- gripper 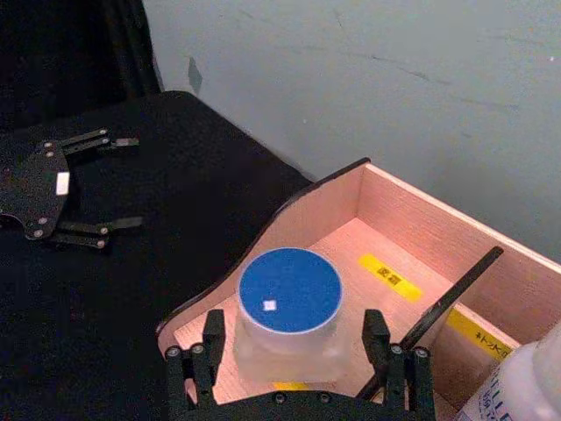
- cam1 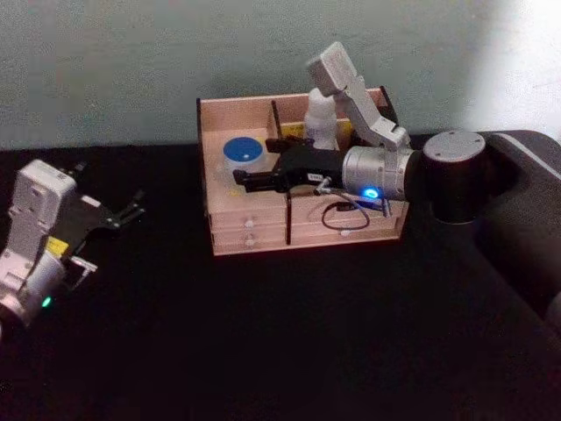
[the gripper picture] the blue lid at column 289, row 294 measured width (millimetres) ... 49
